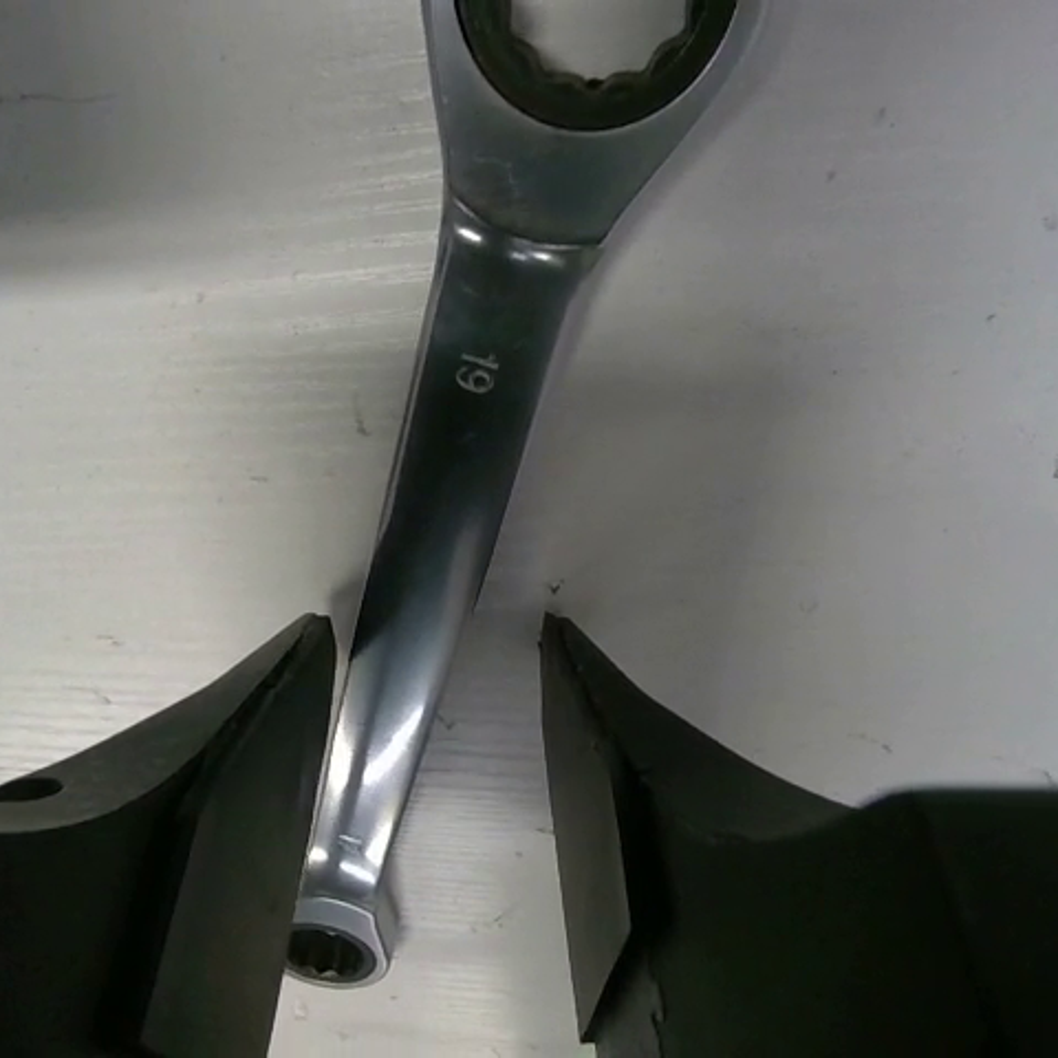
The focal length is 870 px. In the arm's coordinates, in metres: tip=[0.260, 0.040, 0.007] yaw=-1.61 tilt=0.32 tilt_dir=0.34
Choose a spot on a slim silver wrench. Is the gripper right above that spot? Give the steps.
Slim silver wrench: pixel (552, 153)
Where the gripper would land: (435, 638)
Gap right in the picture ≈ 0.016 m
Gap up in the picture ≈ 0.079 m
Picture right, in the arm's axes = (cos(yaw), sin(yaw)) = (cos(-1.61), sin(-1.61)) = (-0.039, -0.999)
Picture up, in the arm's axes = (-sin(yaw), cos(yaw)) = (0.999, -0.039)
Move = gap right · picture right + gap up · picture up = 0.016 · (-0.039, -0.999) + 0.079 · (0.999, -0.039) = (0.078, -0.019) m
Target = tip + move = (0.260, 0.040) + (0.078, -0.019) = (0.338, 0.021) m
Length of the move = √(0.078² + (-0.019)²) = 0.080 m
Lined up (within 0.02 m)? 0.080 ≥ 0.02, so no
